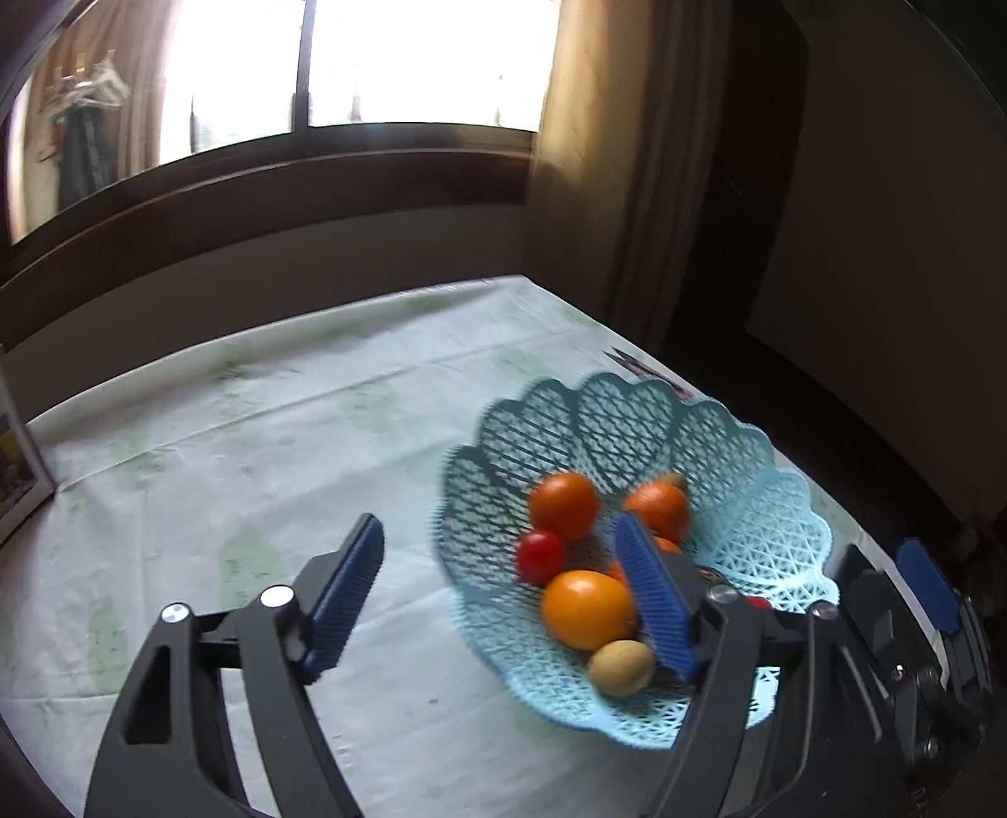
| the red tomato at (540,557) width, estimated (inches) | 1.0 |
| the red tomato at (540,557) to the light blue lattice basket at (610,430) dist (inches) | 4.2 |
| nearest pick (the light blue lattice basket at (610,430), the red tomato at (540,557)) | red tomato |
